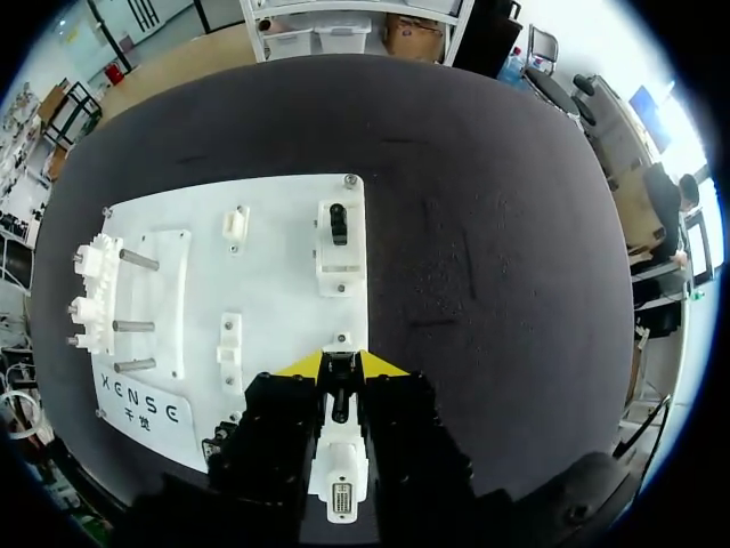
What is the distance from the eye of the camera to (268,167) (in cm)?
18.7

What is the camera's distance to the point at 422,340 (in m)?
0.16

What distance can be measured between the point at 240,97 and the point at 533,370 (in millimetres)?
417

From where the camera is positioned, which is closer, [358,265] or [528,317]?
[358,265]

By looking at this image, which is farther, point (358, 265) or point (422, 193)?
point (422, 193)

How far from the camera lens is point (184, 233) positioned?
0.519 ft

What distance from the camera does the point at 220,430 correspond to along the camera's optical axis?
11.2cm

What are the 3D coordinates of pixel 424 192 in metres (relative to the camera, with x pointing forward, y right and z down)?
(0.185, 0.060, -0.061)

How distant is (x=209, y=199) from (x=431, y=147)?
0.20m

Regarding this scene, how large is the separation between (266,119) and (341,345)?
221mm

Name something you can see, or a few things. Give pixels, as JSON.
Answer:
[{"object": "white socket block", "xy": [340, 460]}, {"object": "small black plug", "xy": [339, 400]}]

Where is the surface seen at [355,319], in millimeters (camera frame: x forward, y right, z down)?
(154, 2, 34)

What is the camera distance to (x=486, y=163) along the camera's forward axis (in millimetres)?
196

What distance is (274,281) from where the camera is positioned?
158 mm

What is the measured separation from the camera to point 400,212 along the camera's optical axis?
18.0 cm

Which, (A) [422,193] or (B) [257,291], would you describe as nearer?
(B) [257,291]

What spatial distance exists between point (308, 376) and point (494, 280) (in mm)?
162

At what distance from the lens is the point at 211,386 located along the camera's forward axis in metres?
0.14
